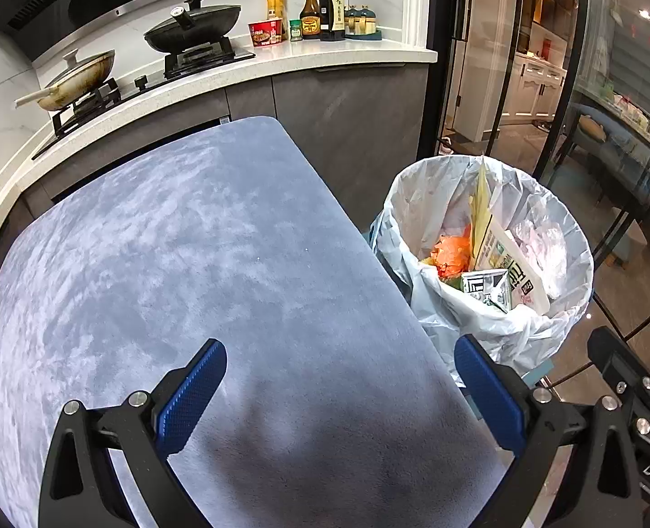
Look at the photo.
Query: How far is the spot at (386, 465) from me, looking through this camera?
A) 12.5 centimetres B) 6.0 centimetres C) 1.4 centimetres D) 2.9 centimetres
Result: A
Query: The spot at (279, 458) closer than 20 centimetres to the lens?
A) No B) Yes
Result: B
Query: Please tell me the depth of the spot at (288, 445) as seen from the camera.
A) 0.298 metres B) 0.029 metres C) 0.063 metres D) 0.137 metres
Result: D
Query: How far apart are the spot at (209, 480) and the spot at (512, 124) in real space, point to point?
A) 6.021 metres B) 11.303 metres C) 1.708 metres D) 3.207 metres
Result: D
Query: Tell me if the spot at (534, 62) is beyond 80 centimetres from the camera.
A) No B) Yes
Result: B
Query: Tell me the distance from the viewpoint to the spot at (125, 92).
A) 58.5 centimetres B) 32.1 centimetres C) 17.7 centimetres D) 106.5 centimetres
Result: A
